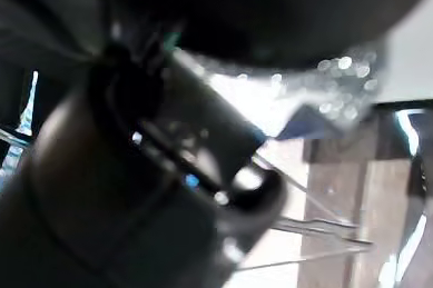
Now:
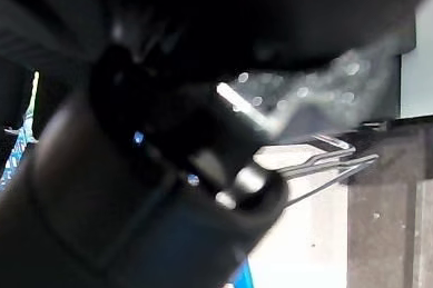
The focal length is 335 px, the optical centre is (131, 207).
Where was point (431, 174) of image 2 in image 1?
[380, 155]
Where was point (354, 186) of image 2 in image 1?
[315, 164]
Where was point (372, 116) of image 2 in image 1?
hidden
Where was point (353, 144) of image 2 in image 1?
hidden
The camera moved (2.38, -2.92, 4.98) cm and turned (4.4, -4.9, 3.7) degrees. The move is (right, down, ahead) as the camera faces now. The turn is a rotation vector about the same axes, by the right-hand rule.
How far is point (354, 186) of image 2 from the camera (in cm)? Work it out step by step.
Same point in image 1: (315, 164)
Lens distortion: small
Without the rotation = (315, 164) rotated by (-4.4, 4.9, -3.7) degrees = (350, 175)
Disparity in y = 175 − 186 = -11 px
Pixels from centre = 175 − 207 = -32 px
Depth = (focal length × move down − pixels from centre × move ahead) / disparity = (335 × (-2.92) − (-32) × 4.98) / (-11) = (-978.2 − (-159.36)) / (-11) = -818.84 / (-11) = 74.4 cm
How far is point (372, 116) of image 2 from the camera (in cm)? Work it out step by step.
Same point in image 1: hidden, so can't triangulate
Estimated depth ≈ 57.8 cm
